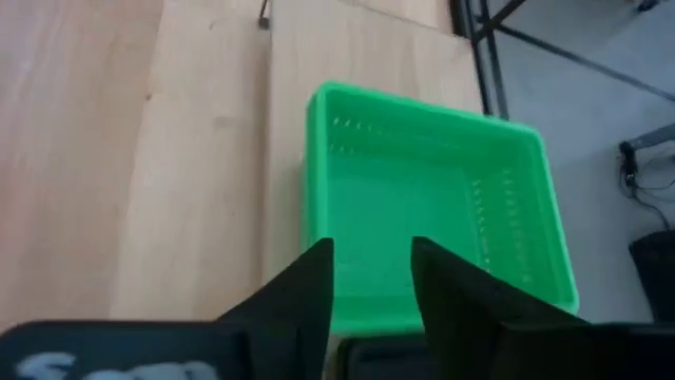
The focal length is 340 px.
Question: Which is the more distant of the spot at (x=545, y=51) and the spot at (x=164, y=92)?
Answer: Looks like the spot at (x=545, y=51).

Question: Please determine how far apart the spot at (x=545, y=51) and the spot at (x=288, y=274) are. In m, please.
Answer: roughly 2.642 m

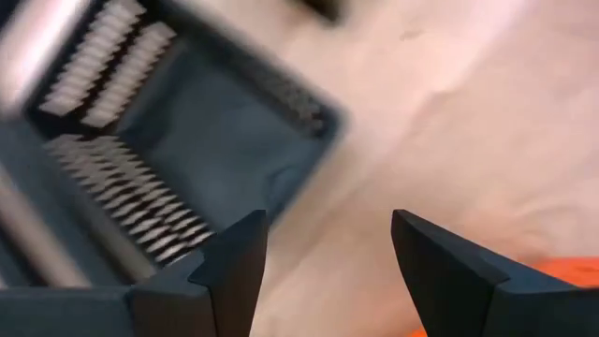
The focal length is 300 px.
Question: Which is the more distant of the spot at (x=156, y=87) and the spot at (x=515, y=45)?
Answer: Looks like the spot at (x=156, y=87).

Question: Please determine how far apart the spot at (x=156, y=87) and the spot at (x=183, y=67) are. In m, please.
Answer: roughly 0.025 m

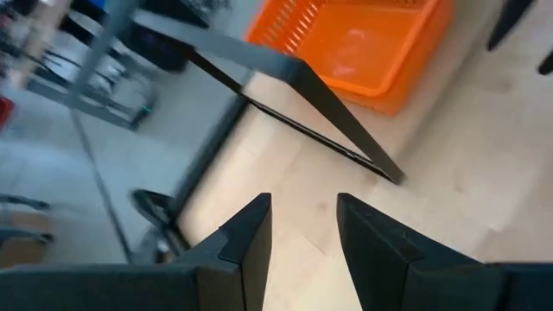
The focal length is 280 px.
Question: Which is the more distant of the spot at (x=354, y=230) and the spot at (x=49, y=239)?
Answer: Looks like the spot at (x=49, y=239).

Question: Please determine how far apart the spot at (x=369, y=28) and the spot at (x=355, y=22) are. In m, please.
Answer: roughly 0.020 m

